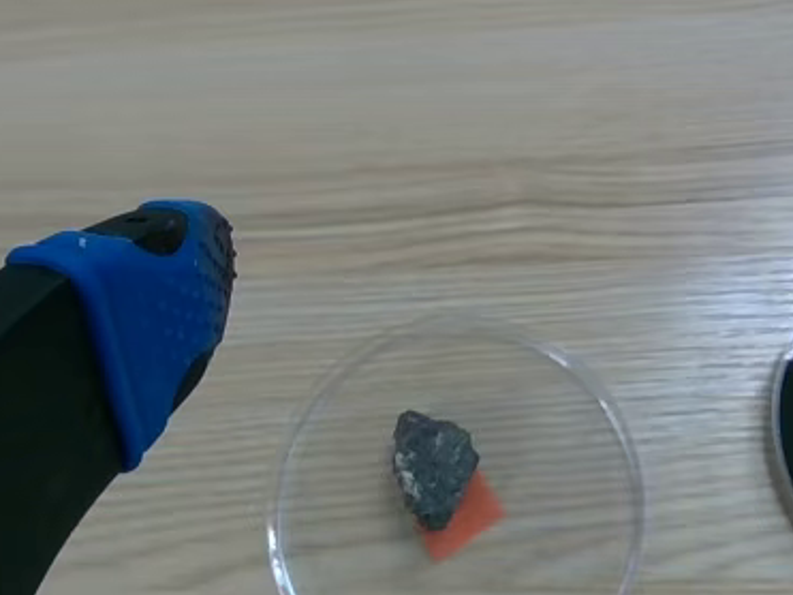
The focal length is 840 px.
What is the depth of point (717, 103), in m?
0.26
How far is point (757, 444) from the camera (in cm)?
21.2
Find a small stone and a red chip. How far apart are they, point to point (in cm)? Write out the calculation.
Small stone: at (432, 465), depth ≈ 19.8 cm
Red chip: at (467, 523), depth ≈ 20.9 cm
Offset across the image ≈ 1.9 cm
Depth offset = 20.9 - 19.8 = 1.1 cm
Straight-line distance = √(offset across the image² + depth offset²) = √(1.9² + 1.1²) = 2.2 cm
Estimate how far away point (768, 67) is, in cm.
26.5
